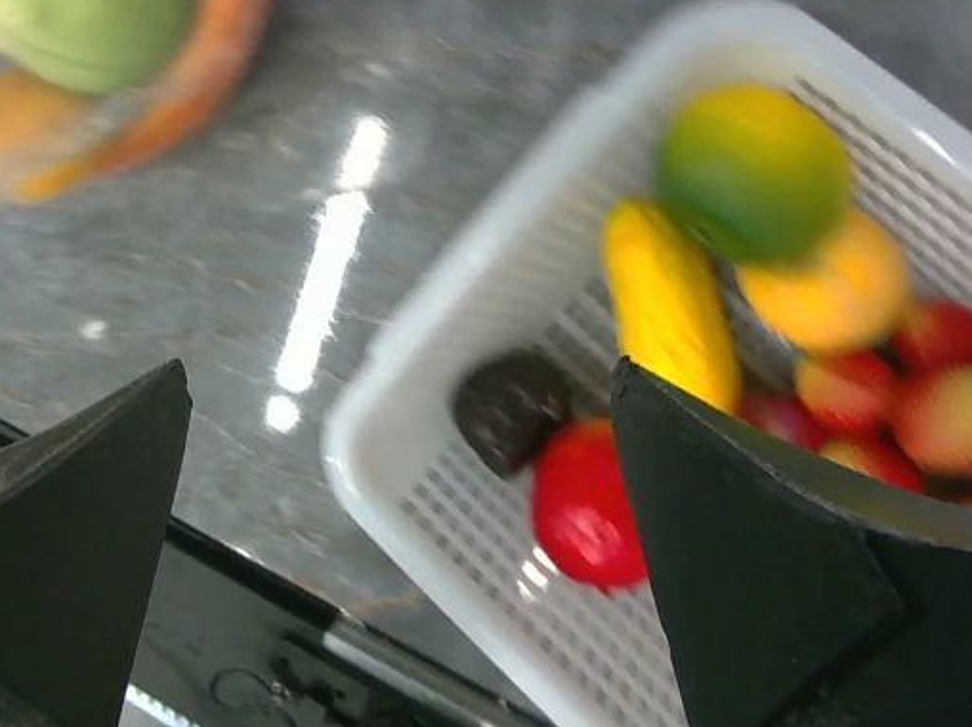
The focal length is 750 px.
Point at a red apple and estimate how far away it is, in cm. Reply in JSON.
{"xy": [850, 390], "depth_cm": 30.0}
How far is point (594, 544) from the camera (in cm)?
32.4
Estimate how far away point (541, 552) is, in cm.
36.2
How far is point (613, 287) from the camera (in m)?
0.343
